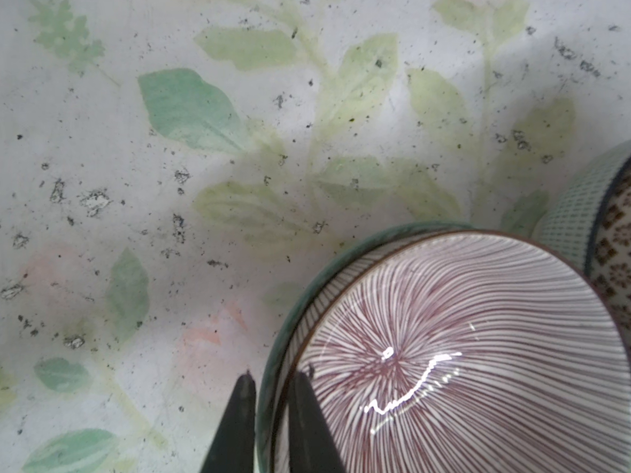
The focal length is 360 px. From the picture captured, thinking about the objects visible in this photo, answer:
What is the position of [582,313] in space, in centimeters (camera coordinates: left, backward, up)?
(-8.2, -12.7, -2.1)

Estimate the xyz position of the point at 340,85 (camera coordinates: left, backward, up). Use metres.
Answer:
(-0.011, -0.168, 0.068)

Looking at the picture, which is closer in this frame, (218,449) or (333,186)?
(218,449)

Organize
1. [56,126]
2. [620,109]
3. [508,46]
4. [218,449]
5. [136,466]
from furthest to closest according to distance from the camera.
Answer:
[620,109] → [508,46] → [136,466] → [56,126] → [218,449]

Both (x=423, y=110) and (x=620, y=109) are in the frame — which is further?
(x=620, y=109)

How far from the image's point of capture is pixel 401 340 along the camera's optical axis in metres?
0.143

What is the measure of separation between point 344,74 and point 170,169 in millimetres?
91

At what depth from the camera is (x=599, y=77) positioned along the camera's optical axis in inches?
8.06

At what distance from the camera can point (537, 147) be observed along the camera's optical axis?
19.9cm

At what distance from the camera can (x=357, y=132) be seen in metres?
0.172

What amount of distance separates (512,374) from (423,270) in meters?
0.050

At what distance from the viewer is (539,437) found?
0.141 m

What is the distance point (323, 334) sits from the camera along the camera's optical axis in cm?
13.2

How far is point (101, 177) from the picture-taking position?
144 millimetres

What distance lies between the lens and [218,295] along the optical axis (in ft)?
0.534

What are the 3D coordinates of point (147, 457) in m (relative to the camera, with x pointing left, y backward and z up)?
(0.075, -0.162, -0.090)

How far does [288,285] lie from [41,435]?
0.120 metres

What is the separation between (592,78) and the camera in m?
0.204

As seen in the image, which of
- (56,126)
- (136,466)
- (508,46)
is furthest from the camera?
(508,46)

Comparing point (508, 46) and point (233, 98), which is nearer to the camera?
point (233, 98)

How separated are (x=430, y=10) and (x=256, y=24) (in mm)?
88

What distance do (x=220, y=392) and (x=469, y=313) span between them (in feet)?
0.358
